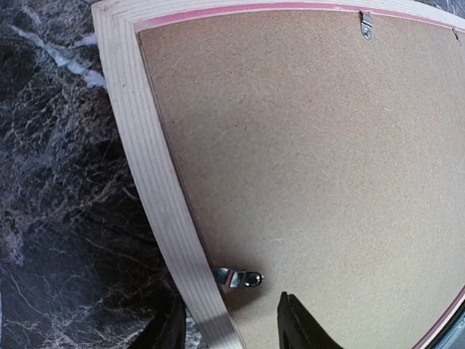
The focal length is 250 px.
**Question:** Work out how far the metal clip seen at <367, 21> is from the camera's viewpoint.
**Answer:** Measured from the camera, the metal clip seen at <367, 21> is 0.118 m away.

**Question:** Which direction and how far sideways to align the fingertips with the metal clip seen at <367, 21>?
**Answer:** The left/right displacement of the metal clip seen at <367, 21> relative to the tool tip is 0.086 m right.

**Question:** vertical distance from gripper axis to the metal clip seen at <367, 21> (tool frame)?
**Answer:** In the end effector frame, the vertical misalignment between the approach axis and the metal clip seen at <367, 21> is 0.127 m up.

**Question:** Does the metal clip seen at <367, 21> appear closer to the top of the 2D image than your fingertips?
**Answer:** Yes.

